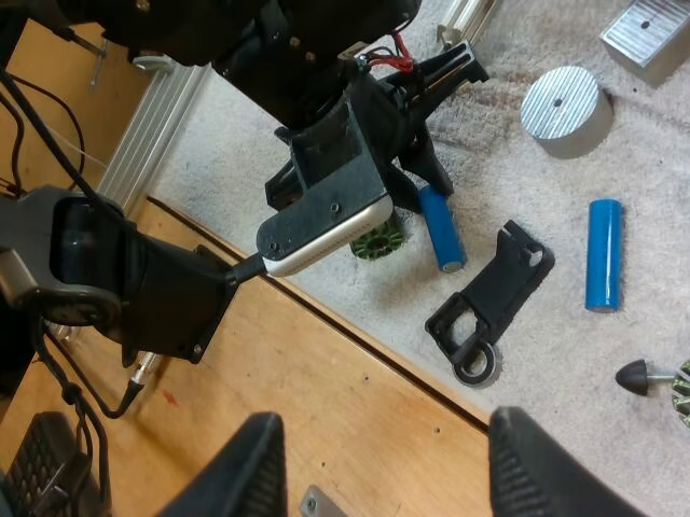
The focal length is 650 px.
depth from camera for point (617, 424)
roughly 36.1cm

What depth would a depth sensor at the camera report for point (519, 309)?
roughly 41.5cm

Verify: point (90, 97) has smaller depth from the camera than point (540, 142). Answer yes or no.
no

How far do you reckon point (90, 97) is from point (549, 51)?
roughly 107.7cm

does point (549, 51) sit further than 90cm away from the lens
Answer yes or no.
no

